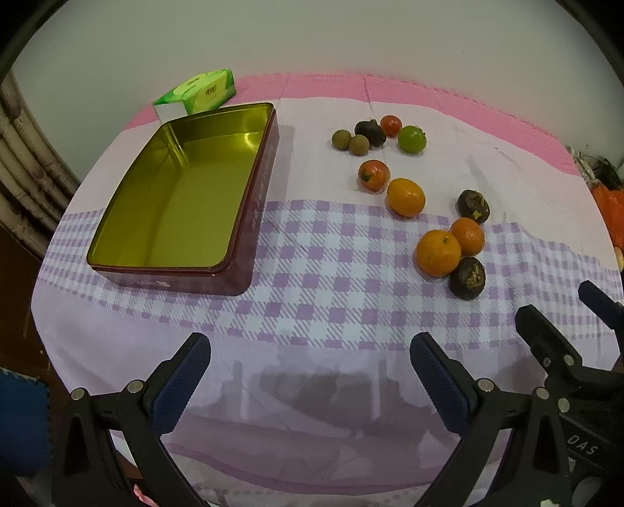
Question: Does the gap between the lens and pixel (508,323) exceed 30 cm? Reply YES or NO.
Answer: NO

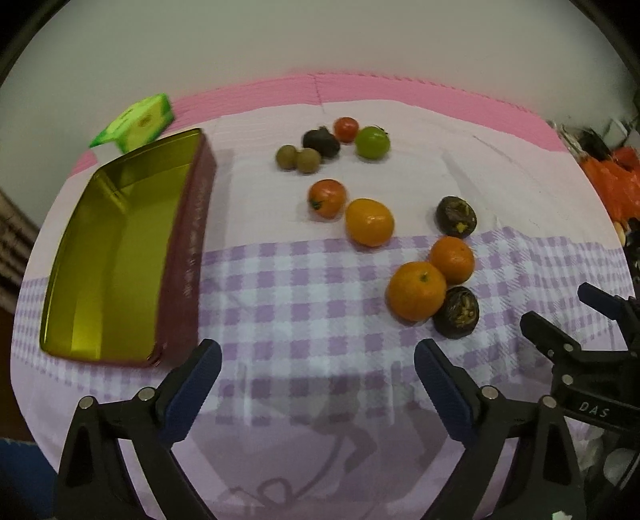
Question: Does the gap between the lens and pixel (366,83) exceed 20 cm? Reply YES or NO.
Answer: YES

